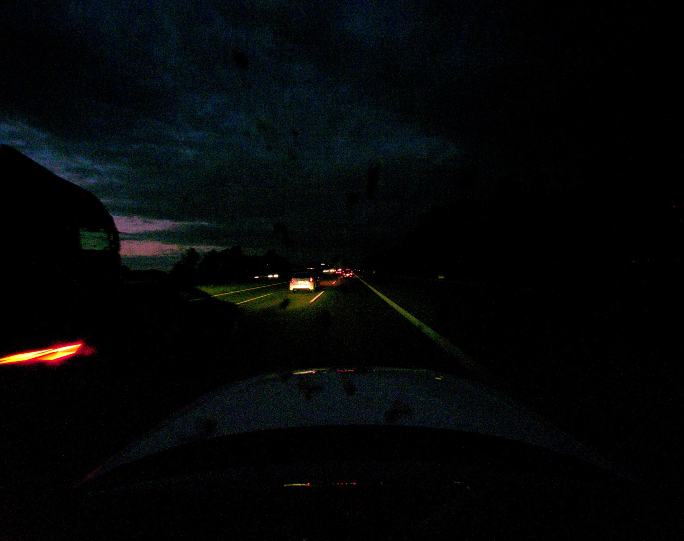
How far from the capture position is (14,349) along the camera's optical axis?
6.41 feet

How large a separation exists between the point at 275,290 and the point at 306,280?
18.8ft

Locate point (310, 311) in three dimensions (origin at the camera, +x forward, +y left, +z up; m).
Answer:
(9.77, 1.37, -1.58)

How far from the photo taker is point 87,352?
2.36 m

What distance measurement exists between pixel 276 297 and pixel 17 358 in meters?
14.0

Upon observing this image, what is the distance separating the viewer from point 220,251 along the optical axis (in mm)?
67352

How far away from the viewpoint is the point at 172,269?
49.9 meters

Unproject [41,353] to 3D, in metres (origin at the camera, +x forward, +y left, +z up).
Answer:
(2.05, 2.45, -0.67)

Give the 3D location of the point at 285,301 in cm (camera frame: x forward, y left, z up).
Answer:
(1330, 318, -166)

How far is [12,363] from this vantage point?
185 cm

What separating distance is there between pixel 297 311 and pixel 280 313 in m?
0.65

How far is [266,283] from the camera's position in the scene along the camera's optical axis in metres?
30.3

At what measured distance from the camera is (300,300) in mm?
13650

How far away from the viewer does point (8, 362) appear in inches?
71.7

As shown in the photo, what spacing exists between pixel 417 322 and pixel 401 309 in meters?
2.42

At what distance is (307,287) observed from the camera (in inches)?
644
